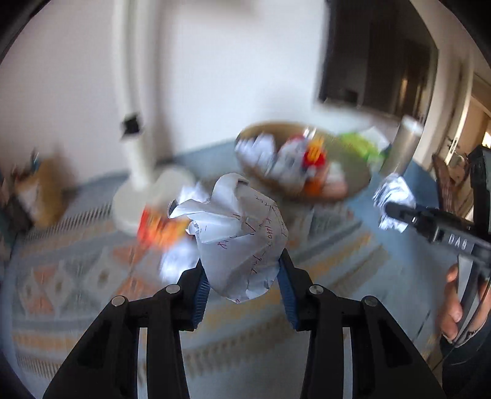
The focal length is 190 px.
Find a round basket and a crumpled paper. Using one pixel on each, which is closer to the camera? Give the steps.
Round basket: at (307, 163), depth ~ 28.7 cm
Crumpled paper: at (243, 233), depth ~ 9.8 cm
Compare the depths: 9.8 < 28.7
Closer to the camera: crumpled paper
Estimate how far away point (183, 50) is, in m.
0.237
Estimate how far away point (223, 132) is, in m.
0.393
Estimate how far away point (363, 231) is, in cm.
28.7
